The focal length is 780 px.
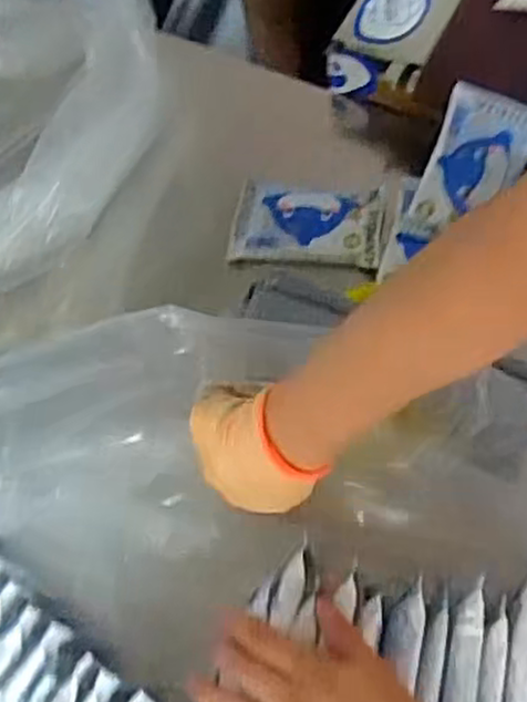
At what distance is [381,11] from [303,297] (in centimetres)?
32.6

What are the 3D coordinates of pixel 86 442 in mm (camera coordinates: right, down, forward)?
(-123, 61, 575)

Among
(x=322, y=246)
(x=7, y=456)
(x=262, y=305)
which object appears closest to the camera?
(x=7, y=456)

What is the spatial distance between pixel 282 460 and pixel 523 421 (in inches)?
6.56

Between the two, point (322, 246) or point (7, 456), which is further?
point (322, 246)

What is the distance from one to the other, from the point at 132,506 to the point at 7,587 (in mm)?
94

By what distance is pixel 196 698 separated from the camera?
529 millimetres

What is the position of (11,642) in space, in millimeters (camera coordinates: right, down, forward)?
(-159, 181, 544)

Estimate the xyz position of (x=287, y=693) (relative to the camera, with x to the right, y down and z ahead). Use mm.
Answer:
(15, 196, 495)

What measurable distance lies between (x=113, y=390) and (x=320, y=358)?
204 millimetres

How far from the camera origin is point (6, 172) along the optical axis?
2.775 feet

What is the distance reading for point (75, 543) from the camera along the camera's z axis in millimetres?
593

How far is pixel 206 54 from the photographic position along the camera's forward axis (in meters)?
0.807

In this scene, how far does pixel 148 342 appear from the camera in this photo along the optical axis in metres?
0.561

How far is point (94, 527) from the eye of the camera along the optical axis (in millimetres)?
593

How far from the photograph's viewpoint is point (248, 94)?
81.2 cm

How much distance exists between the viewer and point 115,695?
0.540 meters

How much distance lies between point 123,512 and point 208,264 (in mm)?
450

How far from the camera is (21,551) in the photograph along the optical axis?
1.920ft

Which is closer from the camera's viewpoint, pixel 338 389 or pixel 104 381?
pixel 338 389

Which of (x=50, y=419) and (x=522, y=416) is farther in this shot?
(x=50, y=419)

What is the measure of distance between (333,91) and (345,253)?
8.10 inches

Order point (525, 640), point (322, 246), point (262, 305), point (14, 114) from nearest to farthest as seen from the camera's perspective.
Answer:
point (525, 640), point (262, 305), point (322, 246), point (14, 114)
